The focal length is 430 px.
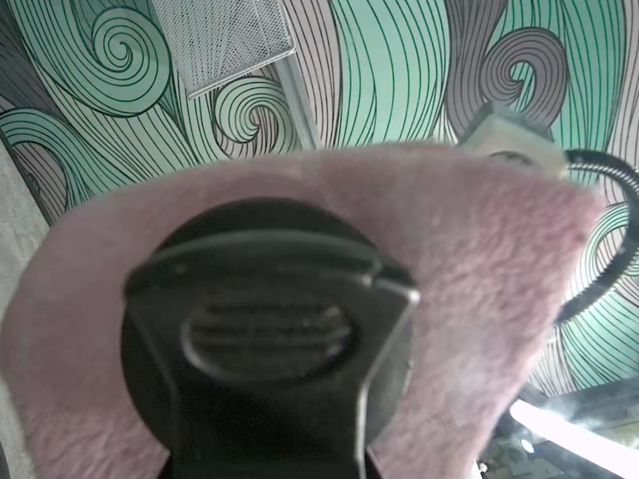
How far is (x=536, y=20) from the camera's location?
0.618 m

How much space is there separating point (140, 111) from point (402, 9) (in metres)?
0.413

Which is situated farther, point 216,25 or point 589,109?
point 589,109

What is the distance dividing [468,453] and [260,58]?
22.87 inches

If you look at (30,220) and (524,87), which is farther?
(524,87)

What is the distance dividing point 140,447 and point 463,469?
0.262 feet

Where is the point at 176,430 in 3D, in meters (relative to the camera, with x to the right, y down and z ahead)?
(-0.024, 0.030, 0.072)

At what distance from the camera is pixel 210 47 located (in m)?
0.594

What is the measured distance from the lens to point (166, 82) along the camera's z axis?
62.3 cm

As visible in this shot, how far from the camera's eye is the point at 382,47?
0.623 meters

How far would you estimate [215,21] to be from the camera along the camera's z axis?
57.9cm

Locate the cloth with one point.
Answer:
(495, 249)

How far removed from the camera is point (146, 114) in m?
0.640

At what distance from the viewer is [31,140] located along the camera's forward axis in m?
0.598

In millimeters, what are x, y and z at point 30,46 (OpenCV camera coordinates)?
(-436, -273, 588)

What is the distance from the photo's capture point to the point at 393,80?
2.106 feet

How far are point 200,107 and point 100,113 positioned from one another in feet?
0.523
